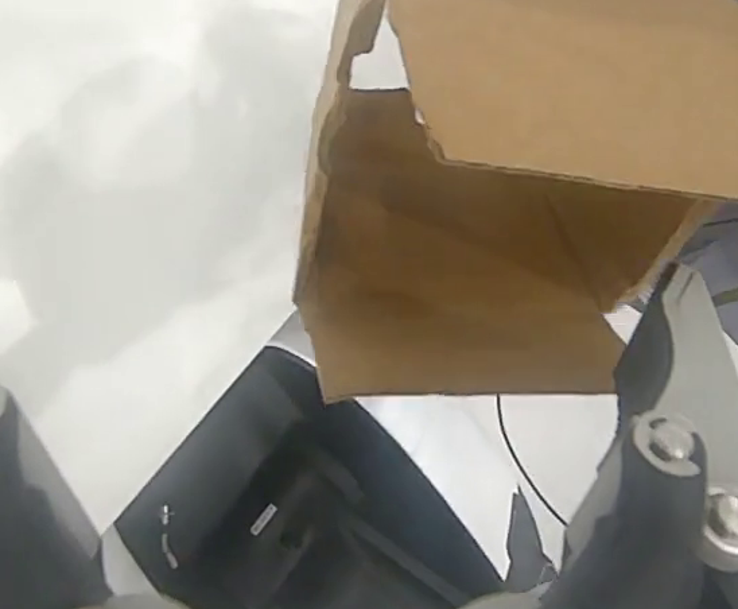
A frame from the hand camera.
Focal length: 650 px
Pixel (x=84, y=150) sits 28.5 centimeters from the camera.
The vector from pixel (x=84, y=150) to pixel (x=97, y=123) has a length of 1.5 centimeters.
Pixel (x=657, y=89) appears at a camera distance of 11.1 centimeters.
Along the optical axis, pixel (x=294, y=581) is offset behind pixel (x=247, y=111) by 44.2 centimeters.
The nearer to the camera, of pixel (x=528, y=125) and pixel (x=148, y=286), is pixel (x=528, y=125).
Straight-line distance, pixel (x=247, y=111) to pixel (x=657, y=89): 27.0 centimeters.
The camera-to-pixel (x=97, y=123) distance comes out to 29.0 centimeters.
